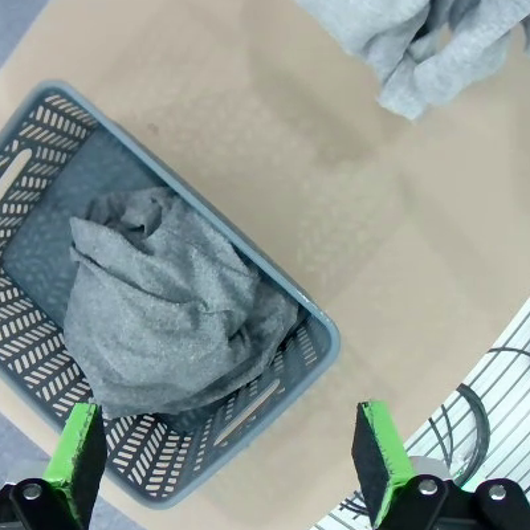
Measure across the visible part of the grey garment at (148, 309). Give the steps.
Actual size ≈ 20.3 cm
Endpoints: (72, 239), (234, 389)
Apparent size = √((234 - 72)² + (389 - 239)²) = 221 px
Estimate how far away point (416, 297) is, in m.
0.438
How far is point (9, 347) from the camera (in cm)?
40.1
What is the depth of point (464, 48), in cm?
15.8
